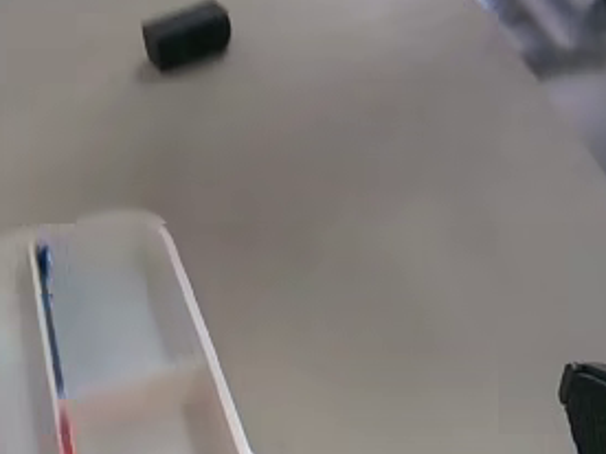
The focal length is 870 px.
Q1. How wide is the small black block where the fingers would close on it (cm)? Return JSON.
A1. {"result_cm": 2.1}

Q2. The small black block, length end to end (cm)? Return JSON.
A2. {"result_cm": 3.2}

